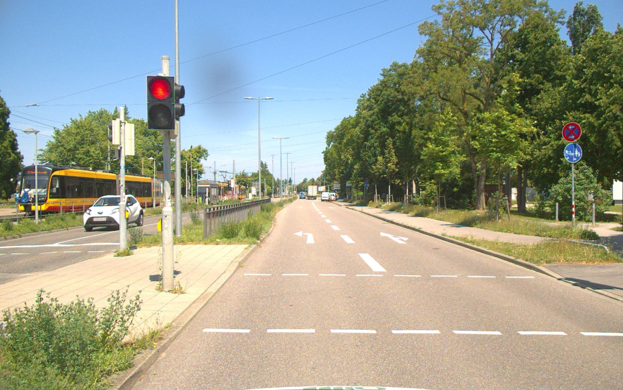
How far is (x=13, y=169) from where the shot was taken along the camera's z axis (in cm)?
7619

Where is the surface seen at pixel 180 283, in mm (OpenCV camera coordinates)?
(-1989, 1279, 7683)

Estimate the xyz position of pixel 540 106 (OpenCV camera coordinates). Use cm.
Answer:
(1464, -533, 3422)

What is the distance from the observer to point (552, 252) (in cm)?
1157

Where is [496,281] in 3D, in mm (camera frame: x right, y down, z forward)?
(3180, 1509, 9266)

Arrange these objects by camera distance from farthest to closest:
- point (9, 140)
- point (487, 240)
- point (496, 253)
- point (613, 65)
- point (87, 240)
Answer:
point (9, 140) → point (613, 65) → point (87, 240) → point (487, 240) → point (496, 253)

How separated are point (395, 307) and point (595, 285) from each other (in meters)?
4.03

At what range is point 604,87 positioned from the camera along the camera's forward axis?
2831 cm

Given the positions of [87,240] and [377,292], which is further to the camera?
[87,240]

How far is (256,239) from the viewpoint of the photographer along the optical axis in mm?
15687

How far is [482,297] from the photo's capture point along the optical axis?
780cm

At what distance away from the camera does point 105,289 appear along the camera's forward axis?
25.2 ft

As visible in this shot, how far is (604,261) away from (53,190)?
3616 centimetres

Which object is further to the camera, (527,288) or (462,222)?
(462,222)

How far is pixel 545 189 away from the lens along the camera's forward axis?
31.6 metres

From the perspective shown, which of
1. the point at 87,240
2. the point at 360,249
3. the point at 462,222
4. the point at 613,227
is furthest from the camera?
the point at 462,222

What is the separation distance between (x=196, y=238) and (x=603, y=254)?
10.5m

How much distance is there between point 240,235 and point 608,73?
73.6ft

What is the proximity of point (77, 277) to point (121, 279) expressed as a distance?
0.94 metres

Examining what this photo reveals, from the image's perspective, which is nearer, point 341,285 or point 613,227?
point 341,285

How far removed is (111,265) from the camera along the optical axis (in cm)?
1069

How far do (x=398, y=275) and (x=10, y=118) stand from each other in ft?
266

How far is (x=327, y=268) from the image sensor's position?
10.5m
